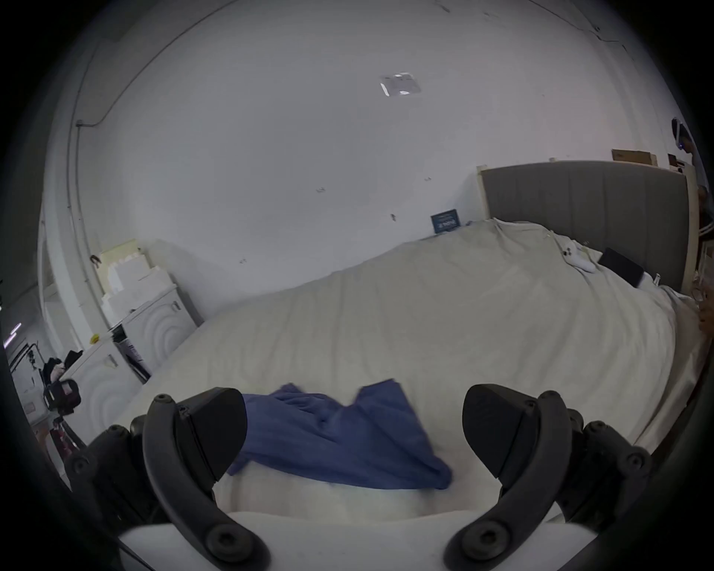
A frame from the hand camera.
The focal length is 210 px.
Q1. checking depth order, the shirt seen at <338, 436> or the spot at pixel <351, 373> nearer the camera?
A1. That would be the shirt seen at <338, 436>.

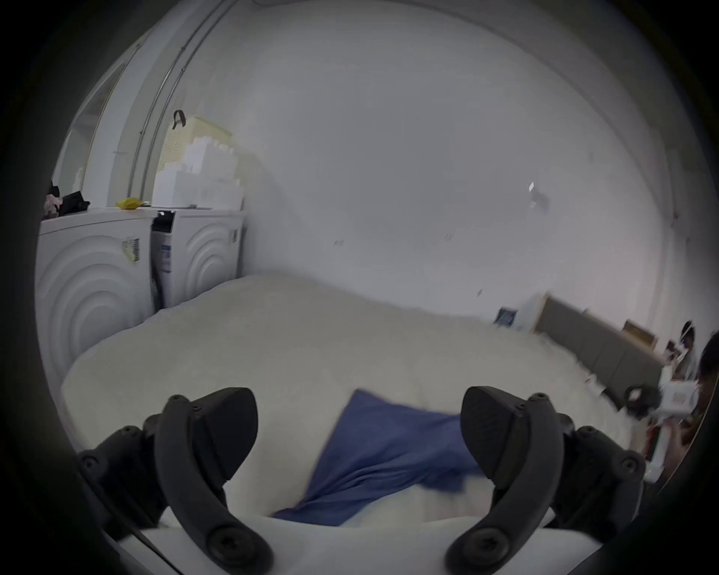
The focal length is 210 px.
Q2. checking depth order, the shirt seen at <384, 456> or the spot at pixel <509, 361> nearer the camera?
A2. That would be the shirt seen at <384, 456>.

